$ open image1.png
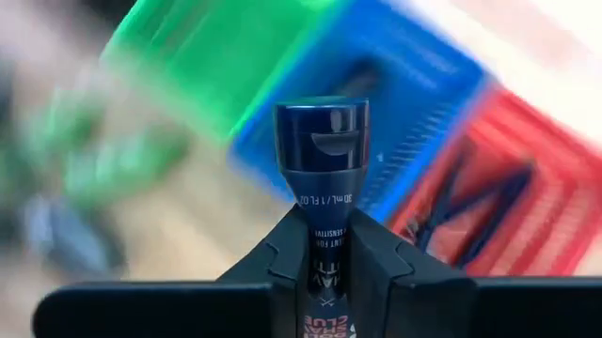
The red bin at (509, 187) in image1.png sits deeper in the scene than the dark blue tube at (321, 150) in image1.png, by 0.17 meters.
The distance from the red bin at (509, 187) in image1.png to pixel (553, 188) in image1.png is 0.03 meters.
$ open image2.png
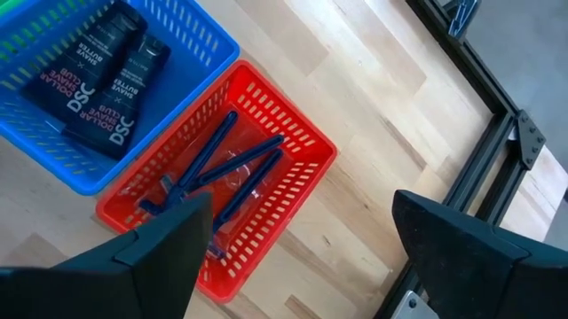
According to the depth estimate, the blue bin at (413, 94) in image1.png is 0.24 meters from the camera.
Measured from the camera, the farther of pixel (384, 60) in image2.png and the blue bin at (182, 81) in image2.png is pixel (384, 60) in image2.png.
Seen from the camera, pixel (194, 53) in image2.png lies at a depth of 0.26 meters.
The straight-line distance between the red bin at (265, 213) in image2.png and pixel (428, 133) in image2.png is 0.23 meters.
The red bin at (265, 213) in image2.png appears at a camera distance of 0.26 meters.
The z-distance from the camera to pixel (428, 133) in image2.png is 0.36 meters.
